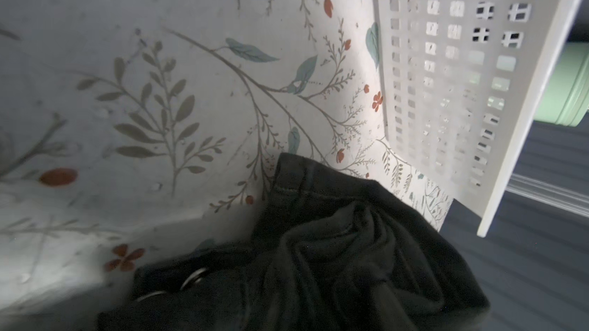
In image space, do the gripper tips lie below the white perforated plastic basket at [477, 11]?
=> Yes.
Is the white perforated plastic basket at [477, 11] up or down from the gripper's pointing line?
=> Go up.
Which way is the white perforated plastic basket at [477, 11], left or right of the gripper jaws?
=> Right, no doubt.
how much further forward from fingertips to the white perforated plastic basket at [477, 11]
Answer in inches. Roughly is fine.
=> Around 3 in forward.
